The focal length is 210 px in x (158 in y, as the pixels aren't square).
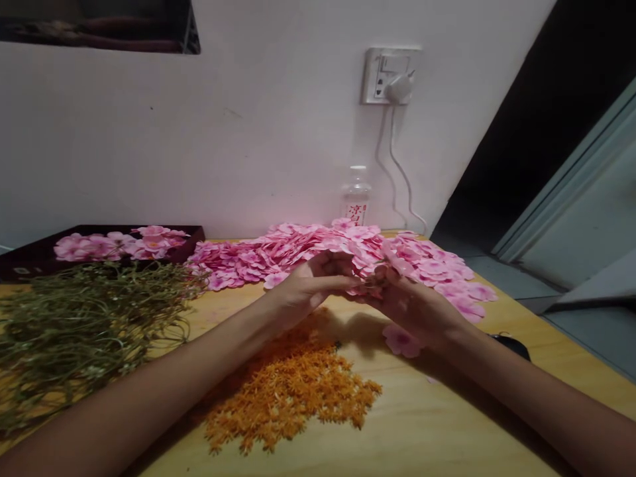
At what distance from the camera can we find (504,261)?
140.1cm

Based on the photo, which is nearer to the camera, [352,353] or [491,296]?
[352,353]

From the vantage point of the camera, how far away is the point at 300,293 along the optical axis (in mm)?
199

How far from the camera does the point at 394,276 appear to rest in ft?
0.710

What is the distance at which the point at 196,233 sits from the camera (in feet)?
1.554

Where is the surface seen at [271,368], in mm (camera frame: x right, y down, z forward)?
(-50, 187, 222)

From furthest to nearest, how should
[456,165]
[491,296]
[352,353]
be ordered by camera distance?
[456,165]
[491,296]
[352,353]

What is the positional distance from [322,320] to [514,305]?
300 mm

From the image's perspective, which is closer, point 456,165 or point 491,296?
point 491,296

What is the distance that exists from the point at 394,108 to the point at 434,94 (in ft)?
0.251

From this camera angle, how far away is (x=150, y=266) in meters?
0.334

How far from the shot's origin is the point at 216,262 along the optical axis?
39.2 cm

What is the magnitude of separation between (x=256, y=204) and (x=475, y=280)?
1.623 ft

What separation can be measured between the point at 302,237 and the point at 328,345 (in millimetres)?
235

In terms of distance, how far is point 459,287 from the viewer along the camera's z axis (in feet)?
1.135

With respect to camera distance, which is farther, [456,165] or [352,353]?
[456,165]

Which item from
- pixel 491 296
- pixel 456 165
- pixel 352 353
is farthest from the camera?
pixel 456 165

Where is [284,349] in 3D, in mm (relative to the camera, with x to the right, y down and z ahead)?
(-40, 177, 247)

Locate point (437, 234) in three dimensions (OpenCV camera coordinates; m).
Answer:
(0.882, -0.033, 1.562)

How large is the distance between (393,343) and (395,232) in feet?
1.247

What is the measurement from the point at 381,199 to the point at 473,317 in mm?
362

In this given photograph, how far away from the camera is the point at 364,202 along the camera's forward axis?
1.505 feet

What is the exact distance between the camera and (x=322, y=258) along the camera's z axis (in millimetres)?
248
